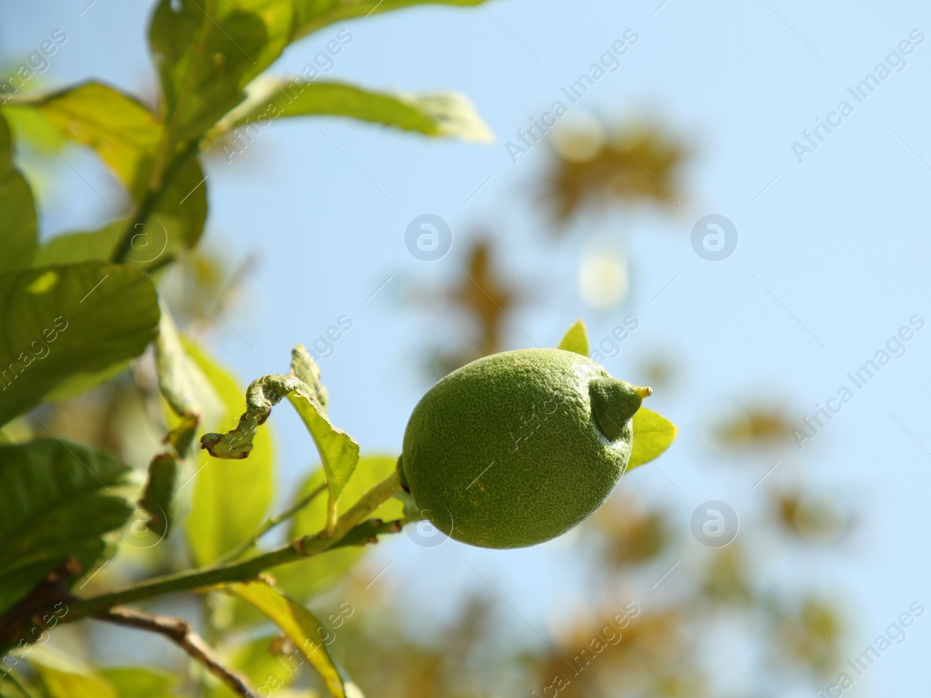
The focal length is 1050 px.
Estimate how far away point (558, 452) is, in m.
0.257
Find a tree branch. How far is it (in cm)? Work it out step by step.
Pixel: (226, 570)
Edge pixels: (61, 618), (400, 524)
Size in pixels = √((400 − 61)² + (618 − 524)²) = 352 px
Actual size ≈ 9.4 cm
Distance = focal length × actual size ÷ size in pixels = 1050 × 9.4 ÷ 352 = 28.0 cm
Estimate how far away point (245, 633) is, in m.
0.427
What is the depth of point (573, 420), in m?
0.259
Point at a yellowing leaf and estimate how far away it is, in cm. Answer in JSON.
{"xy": [306, 642], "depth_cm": 28.1}
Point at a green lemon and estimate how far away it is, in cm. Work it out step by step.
Pixel: (518, 445)
Edge pixels: (406, 488), (649, 392)
Size in pixels = √((649 − 406)² + (488 − 392)²) = 261 px
Actual size ≈ 6.5 cm
Distance = focal length × actual size ÷ size in pixels = 1050 × 6.5 ÷ 261 = 26.1 cm
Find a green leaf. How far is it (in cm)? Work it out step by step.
Pixel: (360, 108)
Edge pixels: (228, 114), (480, 116)
Size in pixels = √((480 − 228)² + (116 − 114)²) = 252 px
Actual size ≈ 8.6 cm
Distance = focal length × actual size ÷ size in pixels = 1050 × 8.6 ÷ 252 = 35.8 cm
